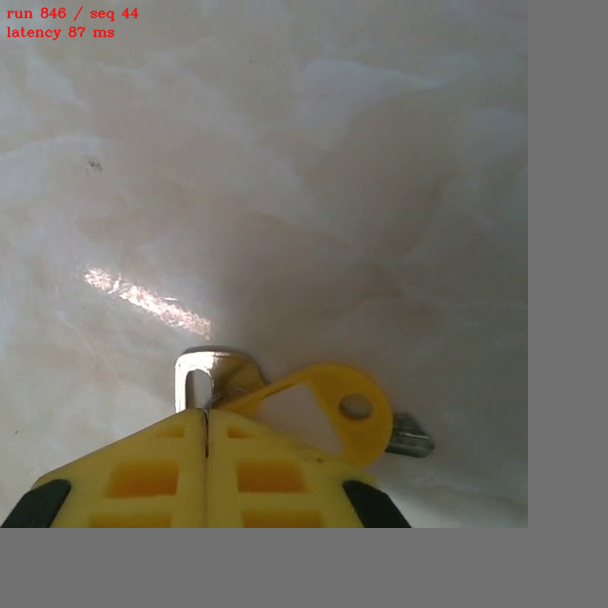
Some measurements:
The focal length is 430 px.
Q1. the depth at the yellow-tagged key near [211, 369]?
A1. Approx. 94 mm.

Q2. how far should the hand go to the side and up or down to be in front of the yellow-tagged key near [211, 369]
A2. Right 1 mm; up 12 mm.

